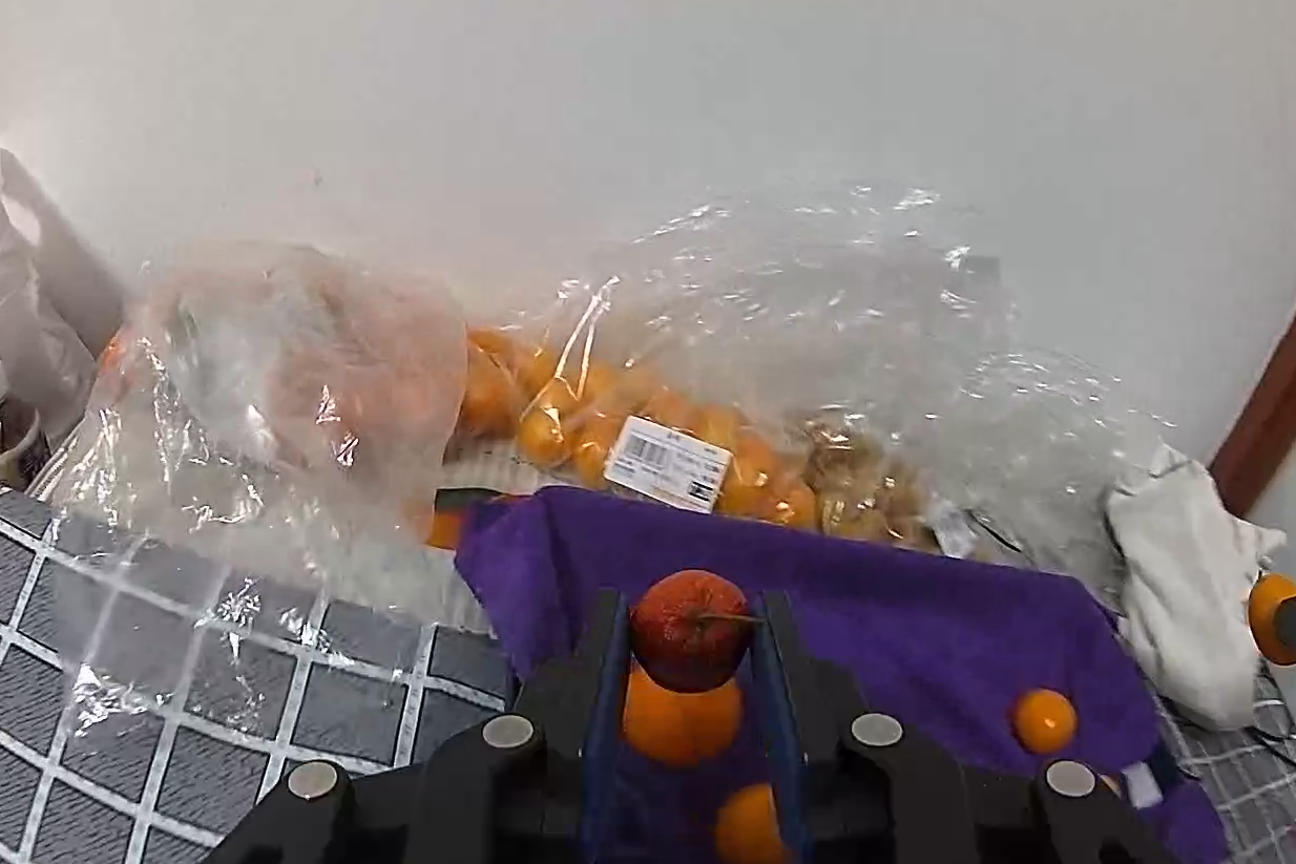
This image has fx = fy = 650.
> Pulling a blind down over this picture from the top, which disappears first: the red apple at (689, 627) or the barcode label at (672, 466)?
The barcode label
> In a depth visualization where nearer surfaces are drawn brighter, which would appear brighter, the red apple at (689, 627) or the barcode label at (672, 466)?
The red apple
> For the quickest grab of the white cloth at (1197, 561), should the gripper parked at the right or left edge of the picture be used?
Right
